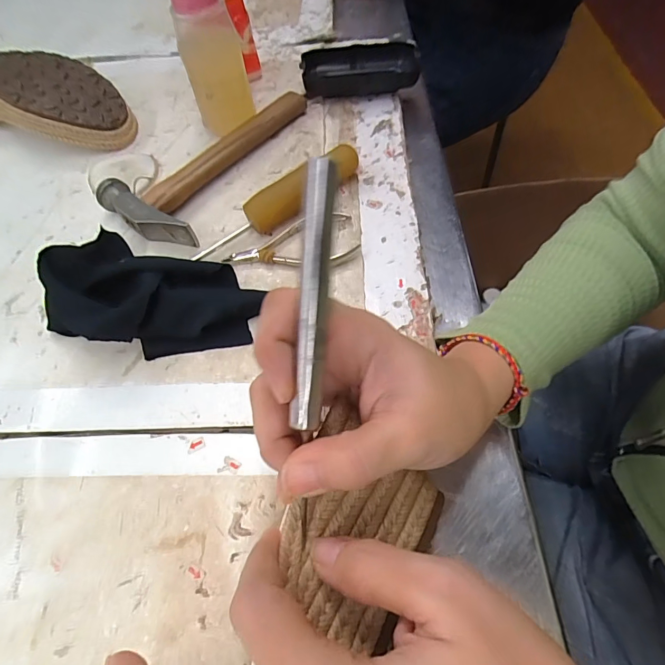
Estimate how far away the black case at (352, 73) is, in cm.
40.0
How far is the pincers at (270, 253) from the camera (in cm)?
31.3
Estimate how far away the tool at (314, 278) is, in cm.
14.9
